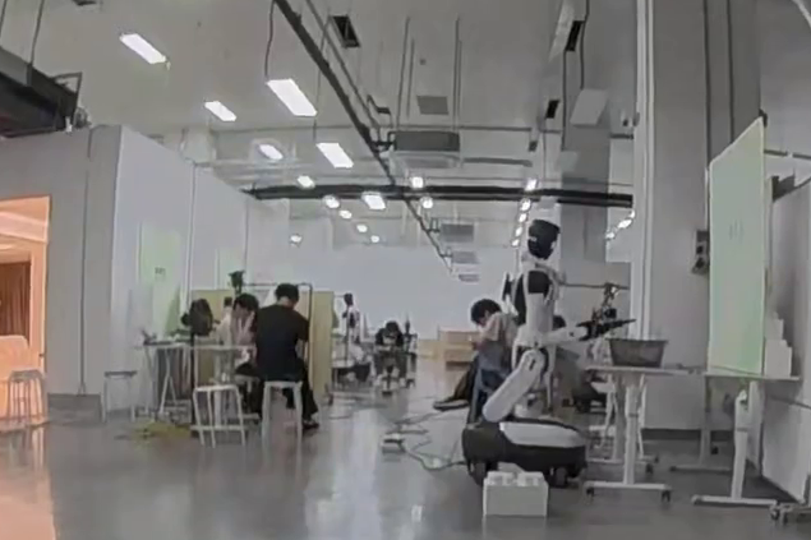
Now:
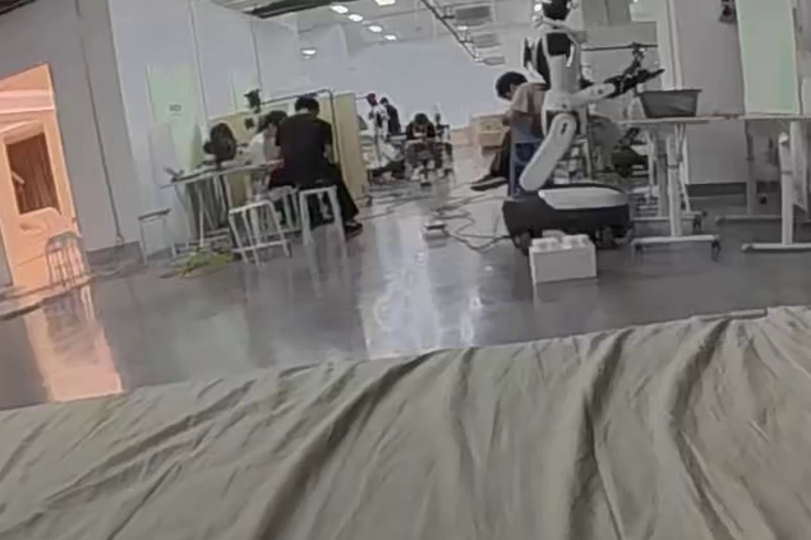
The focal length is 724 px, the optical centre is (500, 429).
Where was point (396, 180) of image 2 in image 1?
[359, 383]
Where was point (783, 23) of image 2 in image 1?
[754, 283]
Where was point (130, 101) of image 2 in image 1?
[119, 254]
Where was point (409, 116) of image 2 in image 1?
[381, 322]
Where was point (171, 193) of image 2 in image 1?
[141, 355]
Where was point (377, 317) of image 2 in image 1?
[322, 524]
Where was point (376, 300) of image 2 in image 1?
[323, 506]
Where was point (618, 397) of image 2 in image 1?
out of view
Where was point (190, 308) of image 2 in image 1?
[139, 476]
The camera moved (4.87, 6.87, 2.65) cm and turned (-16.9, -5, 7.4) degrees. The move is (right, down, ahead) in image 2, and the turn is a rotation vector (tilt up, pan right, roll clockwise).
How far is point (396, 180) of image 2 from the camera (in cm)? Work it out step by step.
Same point in image 1: (359, 383)
Lens distortion: too large to triangulate
Depth ≈ 671.8 cm
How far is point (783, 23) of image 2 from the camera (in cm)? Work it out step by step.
Same point in image 1: (754, 283)
Lens distortion: too large to triangulate
Depth ≈ 321.2 cm
